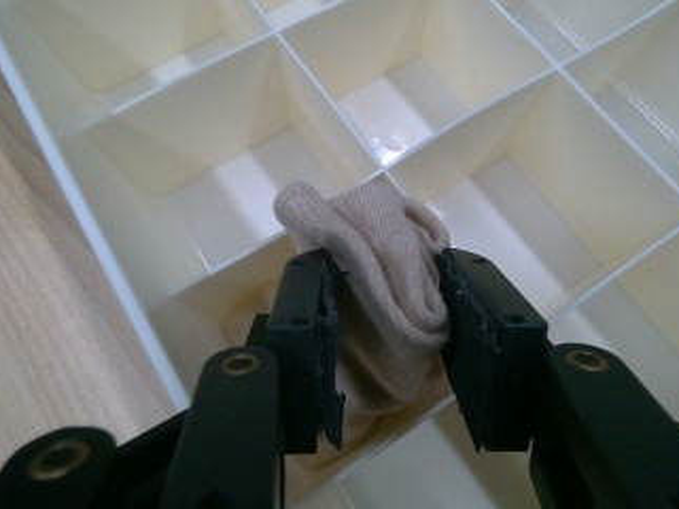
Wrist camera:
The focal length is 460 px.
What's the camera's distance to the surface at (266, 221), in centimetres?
17.1 centimetres
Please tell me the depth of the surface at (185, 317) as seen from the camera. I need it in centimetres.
11.6 centimetres
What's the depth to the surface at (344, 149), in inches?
5.6 inches
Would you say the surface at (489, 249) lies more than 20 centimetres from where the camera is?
no
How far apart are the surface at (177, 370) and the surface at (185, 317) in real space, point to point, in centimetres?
3.5 centimetres
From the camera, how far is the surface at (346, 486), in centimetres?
14.2 centimetres
